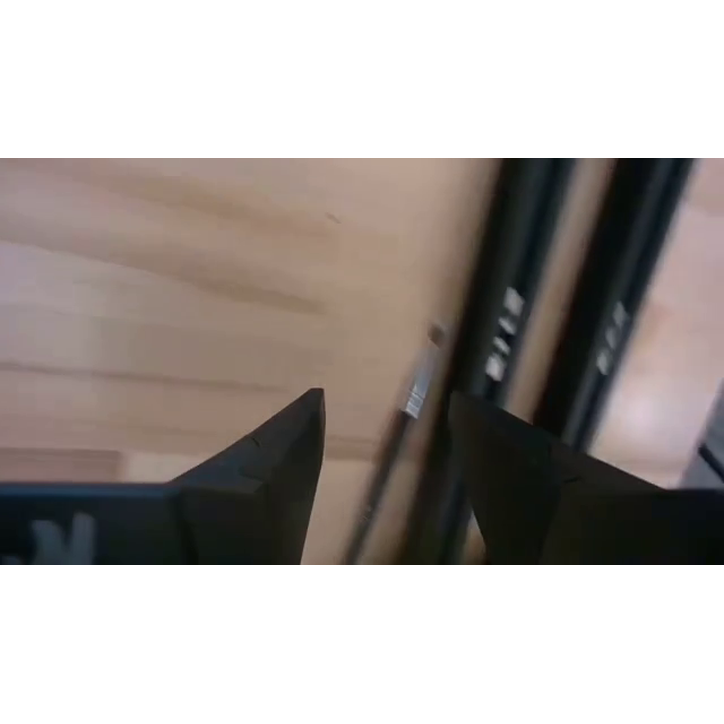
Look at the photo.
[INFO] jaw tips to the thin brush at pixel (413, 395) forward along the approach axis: 42 mm
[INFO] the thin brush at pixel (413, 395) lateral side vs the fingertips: right
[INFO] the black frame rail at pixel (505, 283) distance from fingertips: 72 mm
